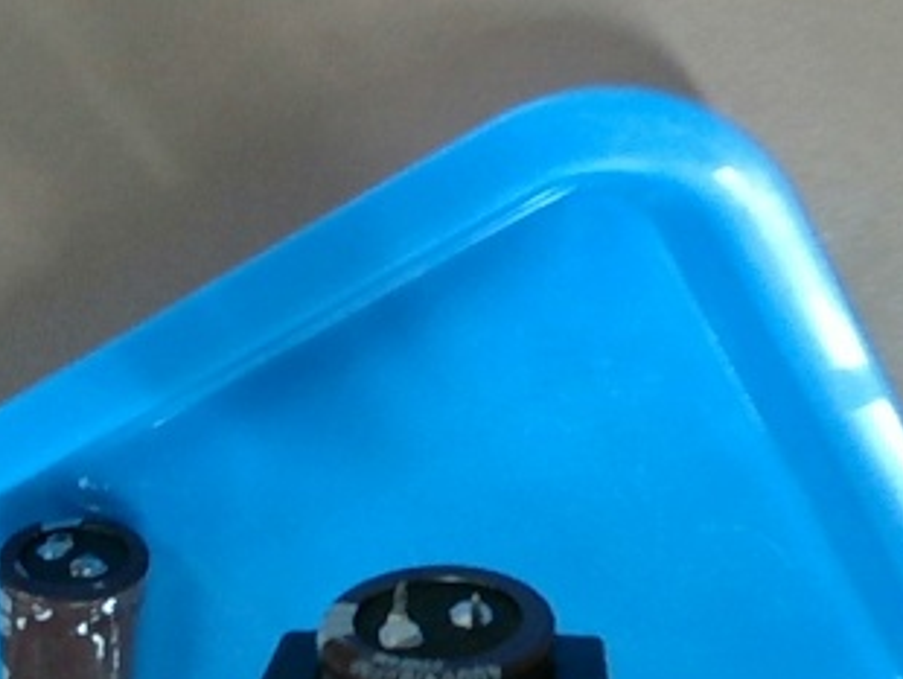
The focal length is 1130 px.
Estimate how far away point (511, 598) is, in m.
0.153
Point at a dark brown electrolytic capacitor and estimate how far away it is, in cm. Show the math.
Location: (71, 578)
Endpoints: (1, 670), (132, 670)
Size in pixels = 132 - 1 = 131 px
Real size ≈ 2.5 cm
Distance from the camera = focal length * real size / size in pixels = 1130 * 2.5 / 131 = 21.6 cm
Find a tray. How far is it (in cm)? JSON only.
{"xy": [569, 359], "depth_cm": 22.9}
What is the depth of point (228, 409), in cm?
23.1
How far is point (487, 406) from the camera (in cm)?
23.2
